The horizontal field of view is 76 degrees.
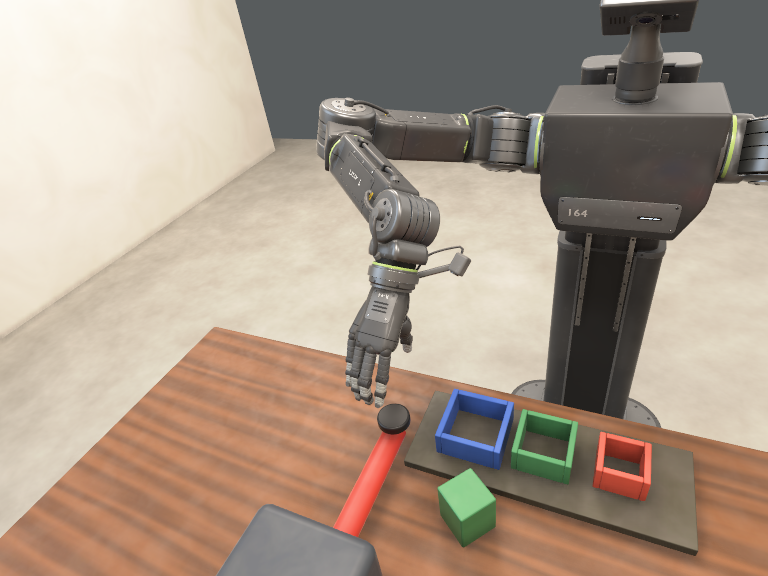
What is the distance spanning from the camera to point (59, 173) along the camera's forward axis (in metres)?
2.832

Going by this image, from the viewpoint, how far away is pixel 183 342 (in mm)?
2447

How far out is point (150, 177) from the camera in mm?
3390

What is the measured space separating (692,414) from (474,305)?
0.989 meters

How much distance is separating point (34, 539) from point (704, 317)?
2377mm

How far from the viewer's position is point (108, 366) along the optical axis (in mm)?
2372

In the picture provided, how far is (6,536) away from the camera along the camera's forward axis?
31.82 inches

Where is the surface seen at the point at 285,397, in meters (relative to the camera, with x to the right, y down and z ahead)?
(-0.197, 0.219, 0.976)

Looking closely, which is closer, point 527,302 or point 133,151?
point 527,302

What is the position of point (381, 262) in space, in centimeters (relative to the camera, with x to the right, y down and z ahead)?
(-0.3, -3.1, 60.2)

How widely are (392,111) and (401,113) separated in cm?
1.6

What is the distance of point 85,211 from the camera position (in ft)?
9.857

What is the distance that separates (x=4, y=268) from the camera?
8.668 feet

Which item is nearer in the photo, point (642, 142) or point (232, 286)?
point (642, 142)

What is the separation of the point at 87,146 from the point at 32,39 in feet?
1.939

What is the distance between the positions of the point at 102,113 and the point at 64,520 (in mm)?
2898

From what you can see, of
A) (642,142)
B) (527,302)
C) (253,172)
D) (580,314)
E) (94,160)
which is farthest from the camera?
(253,172)

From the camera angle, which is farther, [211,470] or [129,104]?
[129,104]

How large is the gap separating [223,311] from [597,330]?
6.430 feet

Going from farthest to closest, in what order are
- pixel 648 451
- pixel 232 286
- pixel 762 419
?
1. pixel 232 286
2. pixel 762 419
3. pixel 648 451

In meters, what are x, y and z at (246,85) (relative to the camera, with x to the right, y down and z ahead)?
(-1.155, -1.701, 4.109)

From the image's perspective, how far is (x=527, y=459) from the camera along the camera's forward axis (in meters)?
0.734

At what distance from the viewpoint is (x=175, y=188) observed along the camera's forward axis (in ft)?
11.800
